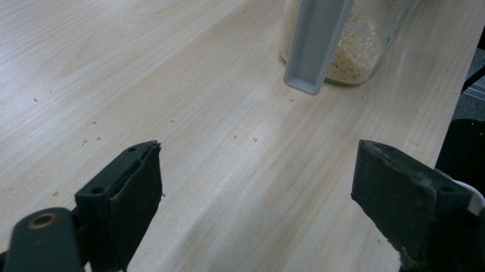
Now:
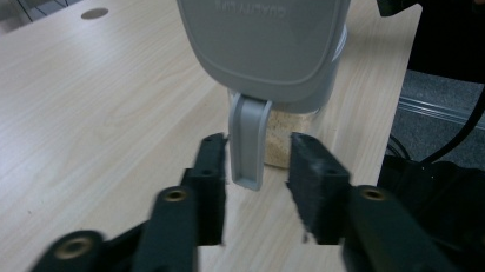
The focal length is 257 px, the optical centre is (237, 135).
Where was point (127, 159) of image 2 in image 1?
[150, 58]
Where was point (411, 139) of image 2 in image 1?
hidden
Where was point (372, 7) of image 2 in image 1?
out of view
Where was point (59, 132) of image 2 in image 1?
[71, 24]
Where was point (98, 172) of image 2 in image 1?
[115, 67]
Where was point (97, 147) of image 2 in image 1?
[115, 43]
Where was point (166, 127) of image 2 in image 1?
[197, 30]
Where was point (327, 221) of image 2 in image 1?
on the gripper
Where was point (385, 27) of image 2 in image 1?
out of view
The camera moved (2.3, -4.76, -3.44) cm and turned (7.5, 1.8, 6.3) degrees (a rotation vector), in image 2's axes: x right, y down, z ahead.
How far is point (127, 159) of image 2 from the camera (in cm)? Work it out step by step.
Same point in image 1: (150, 58)
Lens distortion: small
Without the rotation = (150, 58) rotated by (-7.5, -1.8, -6.3) degrees = (137, 103)
Parallax in y = 103 - 159 = -56 px
Pixels from centre = 103 - 135 = -32 px
Depth = (focal length · move down - pixels from centre · move ahead) / parallax = (257 · (-4.76) - (-32) · (-3.44)) / (-56) = (-1223.32 - 110.08) / (-56) = -1333.4 / (-56) = 23.8 cm
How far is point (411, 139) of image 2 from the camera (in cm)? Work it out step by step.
Same point in image 1: hidden, so can't triangulate
Estimated depth ≈ 104.0 cm
